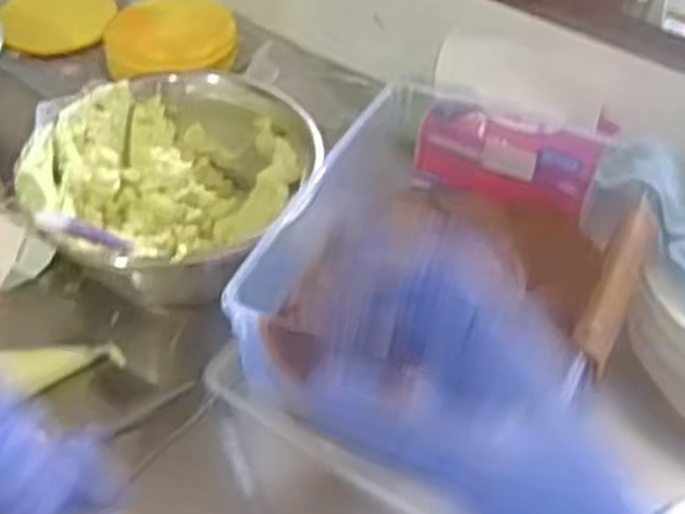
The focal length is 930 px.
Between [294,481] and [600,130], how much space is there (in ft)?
1.64

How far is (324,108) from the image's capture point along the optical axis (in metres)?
1.22

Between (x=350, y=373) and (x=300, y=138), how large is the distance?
2.060 feet

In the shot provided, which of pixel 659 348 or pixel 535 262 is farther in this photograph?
pixel 535 262

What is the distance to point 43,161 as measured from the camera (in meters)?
0.91

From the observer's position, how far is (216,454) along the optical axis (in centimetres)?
79.6

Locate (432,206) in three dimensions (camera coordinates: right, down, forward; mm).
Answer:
(95, -53, 977)

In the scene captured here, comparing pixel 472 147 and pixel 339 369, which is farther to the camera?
pixel 472 147

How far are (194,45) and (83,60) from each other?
0.640ft

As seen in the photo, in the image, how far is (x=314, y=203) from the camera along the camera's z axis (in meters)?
0.89

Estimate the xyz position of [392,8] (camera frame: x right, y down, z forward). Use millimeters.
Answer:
(68, -340, 1273)

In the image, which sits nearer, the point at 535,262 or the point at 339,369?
the point at 339,369

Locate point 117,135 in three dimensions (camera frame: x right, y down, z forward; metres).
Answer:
(-0.244, -0.131, 1.001)

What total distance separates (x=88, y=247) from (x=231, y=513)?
0.873ft

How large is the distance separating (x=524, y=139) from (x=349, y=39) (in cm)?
42.8

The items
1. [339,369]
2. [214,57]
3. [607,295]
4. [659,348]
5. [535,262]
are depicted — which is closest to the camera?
[339,369]

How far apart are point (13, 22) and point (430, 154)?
24.07 inches

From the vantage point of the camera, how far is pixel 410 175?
102.6cm

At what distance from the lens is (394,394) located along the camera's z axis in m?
0.33

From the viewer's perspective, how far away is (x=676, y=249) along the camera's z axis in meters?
0.84

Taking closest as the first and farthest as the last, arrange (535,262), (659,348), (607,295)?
(607,295), (659,348), (535,262)

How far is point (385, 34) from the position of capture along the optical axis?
50.61 inches

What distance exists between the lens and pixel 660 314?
0.84 meters
